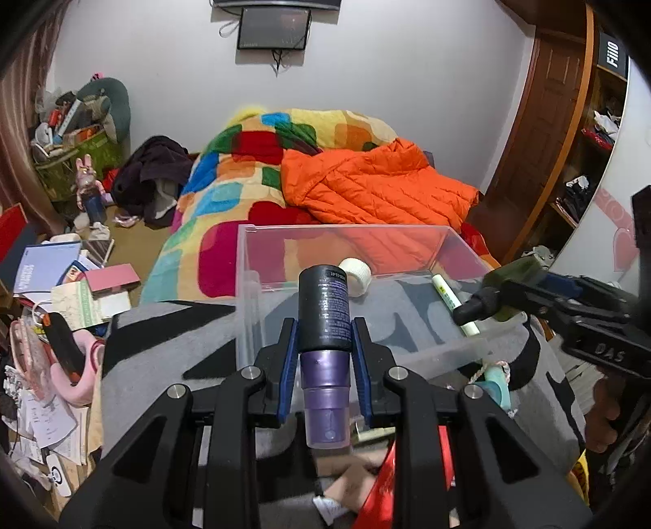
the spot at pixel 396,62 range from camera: 122.1 centimeters
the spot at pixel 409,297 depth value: 29.2 centimeters
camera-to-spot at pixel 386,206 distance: 51.2 centimeters
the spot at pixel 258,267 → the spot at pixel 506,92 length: 250.7 centimeters
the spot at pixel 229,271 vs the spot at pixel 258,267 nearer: The spot at pixel 258,267
